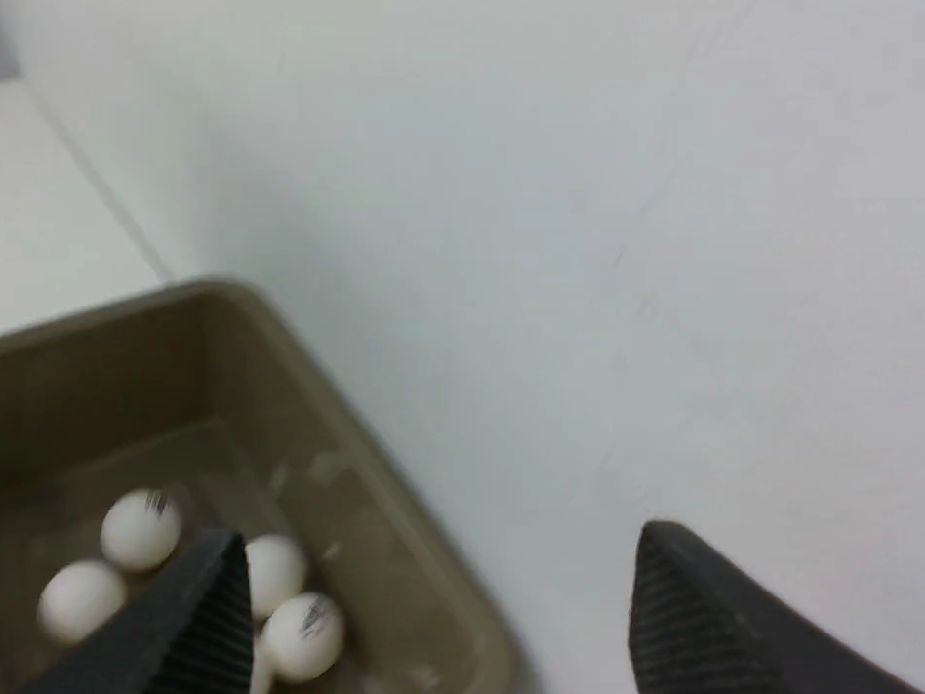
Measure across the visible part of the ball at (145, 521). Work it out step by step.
Physical size ≈ 4.4 cm
Edge pixels: (122, 568), (160, 492)
Apparent size = √((160 - 122)² + (568 - 492)²) = 85 px
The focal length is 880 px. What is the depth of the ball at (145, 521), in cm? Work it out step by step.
Distance = focal length × physical size / apparent size = 880 × 4.4 / 85 = 45.6 cm
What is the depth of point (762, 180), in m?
0.230
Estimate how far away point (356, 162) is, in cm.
39.0
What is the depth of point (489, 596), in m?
0.420
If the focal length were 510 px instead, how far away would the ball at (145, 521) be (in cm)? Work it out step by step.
Distance = focal length × physical size / apparent size = 510 × 4.4 / 85 = 26.4 cm
